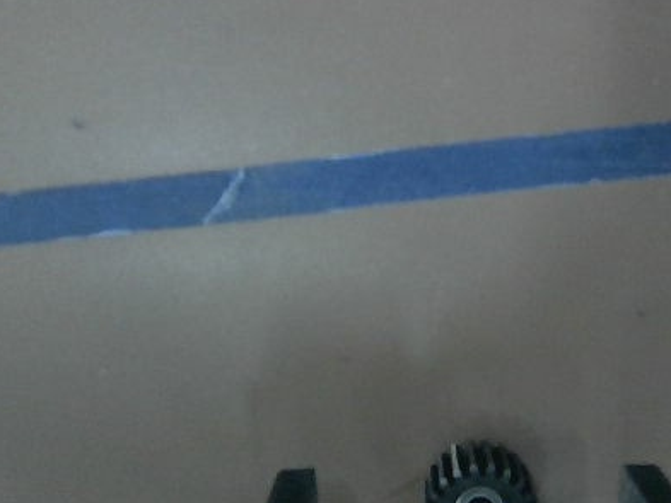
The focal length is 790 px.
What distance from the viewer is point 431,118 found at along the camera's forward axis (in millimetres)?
143

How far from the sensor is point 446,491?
15.1cm

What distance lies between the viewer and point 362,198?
14.8cm

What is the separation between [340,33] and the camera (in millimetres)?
141

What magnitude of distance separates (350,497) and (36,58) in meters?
0.103

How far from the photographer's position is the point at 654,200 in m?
0.143

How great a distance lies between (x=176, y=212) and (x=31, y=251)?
0.095ft

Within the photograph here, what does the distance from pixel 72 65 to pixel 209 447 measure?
0.077 meters

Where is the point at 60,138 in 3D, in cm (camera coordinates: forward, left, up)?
(15.0, 5.0, 2.1)

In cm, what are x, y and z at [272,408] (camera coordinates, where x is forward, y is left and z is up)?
(15.8, 1.2, -3.1)

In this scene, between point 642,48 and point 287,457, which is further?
point 287,457

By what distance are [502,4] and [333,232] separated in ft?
0.170

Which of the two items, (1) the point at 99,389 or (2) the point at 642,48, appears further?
(1) the point at 99,389

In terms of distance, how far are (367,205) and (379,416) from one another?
0.042 m

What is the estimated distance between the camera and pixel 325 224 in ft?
0.490

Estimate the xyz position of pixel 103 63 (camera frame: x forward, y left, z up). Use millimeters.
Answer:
(146, 42, 34)

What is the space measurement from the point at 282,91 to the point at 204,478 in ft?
0.258

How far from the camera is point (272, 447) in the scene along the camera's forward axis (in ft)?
0.526

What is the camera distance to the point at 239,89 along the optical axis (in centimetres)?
14.5

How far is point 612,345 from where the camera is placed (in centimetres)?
15.0
